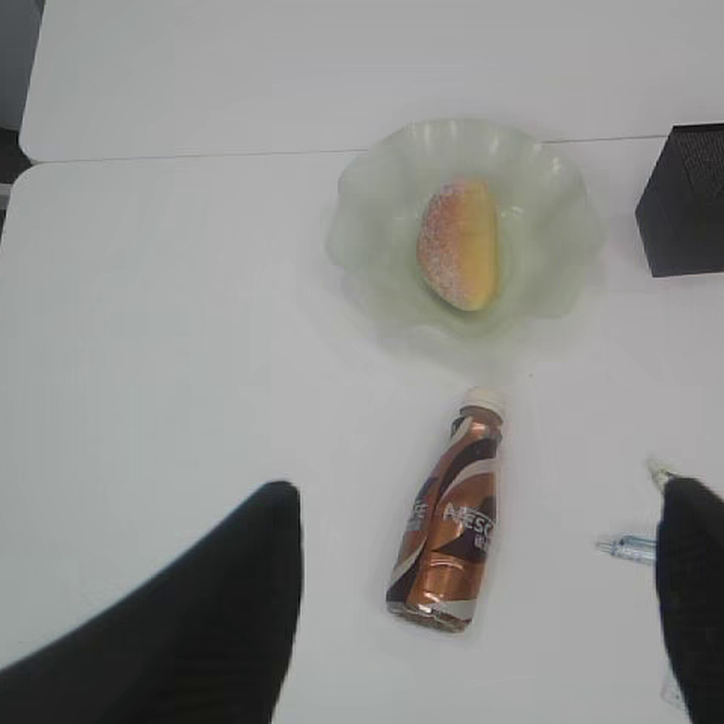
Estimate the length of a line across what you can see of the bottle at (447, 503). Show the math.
True span ≈ 5.2 cm
Endpoints: (419, 496), (494, 517)
Apparent span = sqrt((494 - 419)^2 + (517 - 496)^2) = 78 px
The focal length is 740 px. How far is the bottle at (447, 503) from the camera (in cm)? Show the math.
Distance = focal length * true span / apparent span = 740 * 5.2 / 78 = 49.3 cm
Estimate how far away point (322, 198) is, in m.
0.661
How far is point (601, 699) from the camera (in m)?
0.489
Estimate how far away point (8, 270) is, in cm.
61.2
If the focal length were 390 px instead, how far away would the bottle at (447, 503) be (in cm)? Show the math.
Distance = focal length * true span / apparent span = 390 * 5.2 / 78 = 26.0 cm
